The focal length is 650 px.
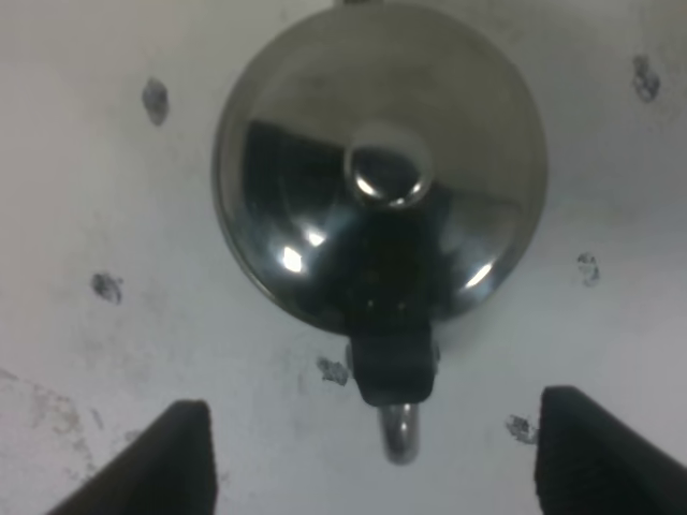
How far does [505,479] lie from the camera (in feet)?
0.765

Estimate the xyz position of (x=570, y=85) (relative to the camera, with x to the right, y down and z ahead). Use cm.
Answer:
(7.7, -6.0, 22.6)

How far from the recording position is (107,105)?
0.771ft

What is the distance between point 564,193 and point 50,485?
0.213m

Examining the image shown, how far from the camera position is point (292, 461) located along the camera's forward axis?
9.34 inches

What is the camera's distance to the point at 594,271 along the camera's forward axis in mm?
228

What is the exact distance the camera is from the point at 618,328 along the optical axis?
8.99 inches

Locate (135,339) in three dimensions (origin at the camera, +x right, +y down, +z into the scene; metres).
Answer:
(-0.076, 0.029, 0.238)

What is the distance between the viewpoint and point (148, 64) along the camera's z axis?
23.3 cm

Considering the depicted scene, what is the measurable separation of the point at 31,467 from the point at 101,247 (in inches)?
3.37

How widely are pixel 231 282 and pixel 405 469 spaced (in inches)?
3.59

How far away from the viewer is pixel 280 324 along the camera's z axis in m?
0.235

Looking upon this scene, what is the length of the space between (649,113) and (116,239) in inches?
7.53

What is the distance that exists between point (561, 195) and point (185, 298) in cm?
13.8

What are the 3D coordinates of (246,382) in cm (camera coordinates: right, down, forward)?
(-3.6, 4.5, 23.7)

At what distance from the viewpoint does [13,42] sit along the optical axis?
9.29 inches

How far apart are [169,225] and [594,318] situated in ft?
0.503

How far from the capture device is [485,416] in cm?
23.3
